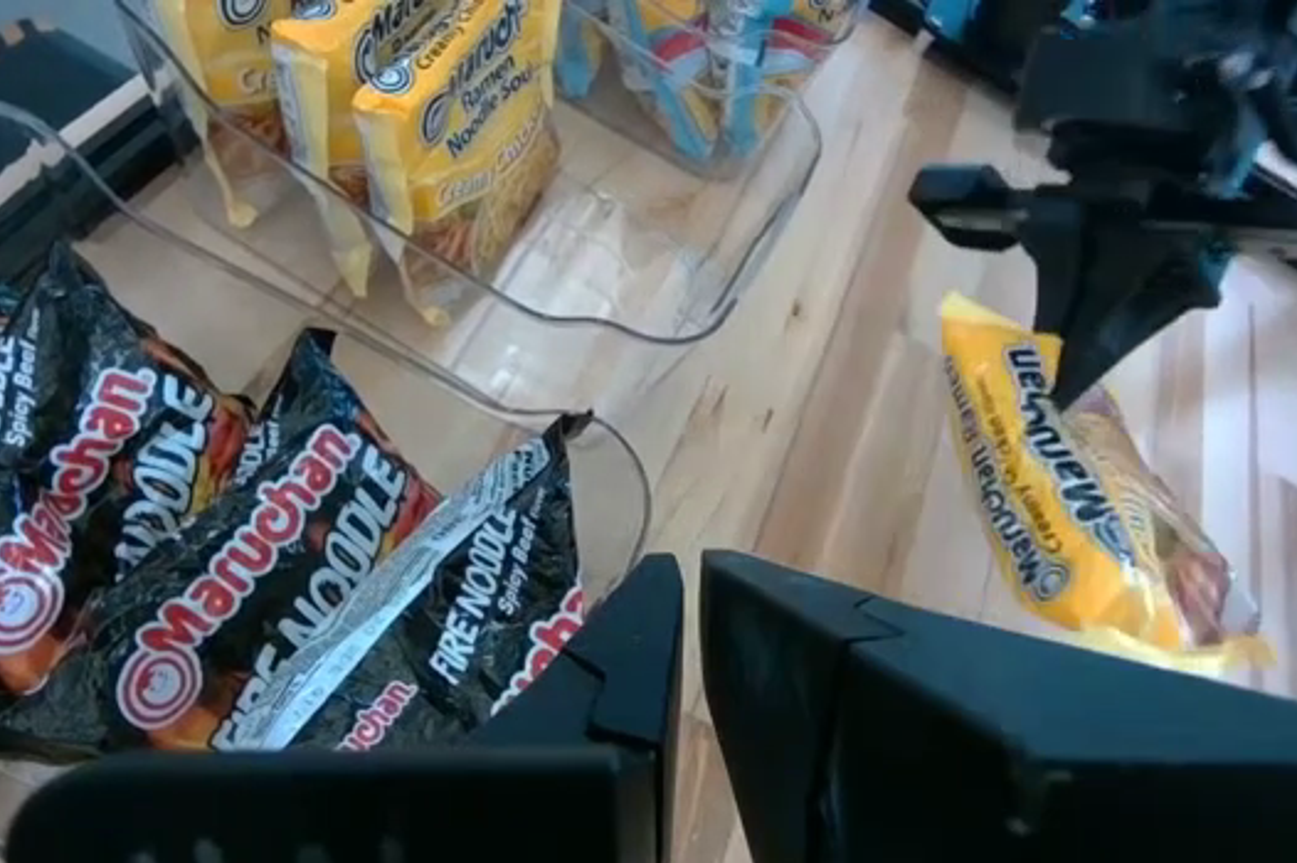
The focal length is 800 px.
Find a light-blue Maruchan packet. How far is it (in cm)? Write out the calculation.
Position in the image: (664, 60)
Opposite edges: (625, 85), (708, 72)
Apparent span = sqrt((708 - 625)^2 + (85 - 72)^2) = 84 px
Actual span: about 4.7 cm
Distance = focal length * actual span / apparent span = 800 * 4.7 / 84 = 44.8 cm
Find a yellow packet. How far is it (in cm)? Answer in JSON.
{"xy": [454, 102], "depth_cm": 30.9}
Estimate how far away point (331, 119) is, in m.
0.29
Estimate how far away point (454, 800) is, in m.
0.04
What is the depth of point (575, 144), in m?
0.46
